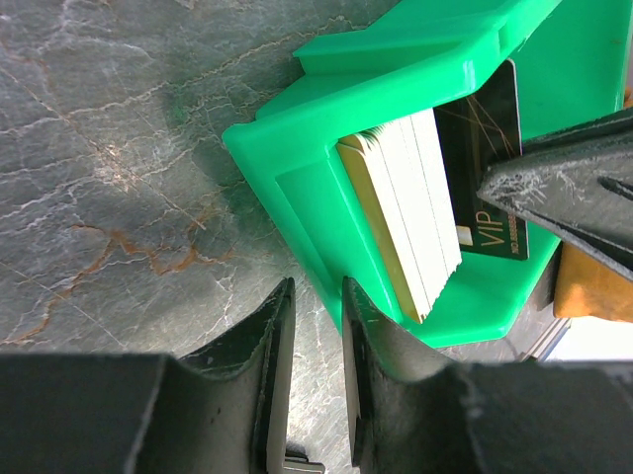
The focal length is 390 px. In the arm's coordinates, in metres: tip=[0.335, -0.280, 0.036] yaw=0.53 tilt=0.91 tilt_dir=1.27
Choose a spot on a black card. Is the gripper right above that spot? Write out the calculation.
Black card: pixel (490, 129)
Spot straight below the gripper: (317, 289)
Gap right in the picture ≈ 0.046 m
Gap up in the picture ≈ 0.059 m
Picture right, in the arm's axes = (cos(yaw), sin(yaw)) = (cos(0.53), sin(0.53)) = (0.863, 0.506)
Picture up, in the arm's axes = (-sin(yaw), cos(yaw)) = (-0.506, 0.863)
Move = gap right * picture right + gap up * picture up = 0.046 * (0.863, 0.506) + 0.059 * (-0.506, 0.863) = (0.010, 0.074) m
Target = tip + move = (0.335, -0.280) + (0.010, 0.074) = (0.345, -0.206) m
Length of the move = sqrt(0.010^2 + 0.074^2) = 0.075 m
Lined up (within 0.02 m)? 0.075 >= 0.02, so no
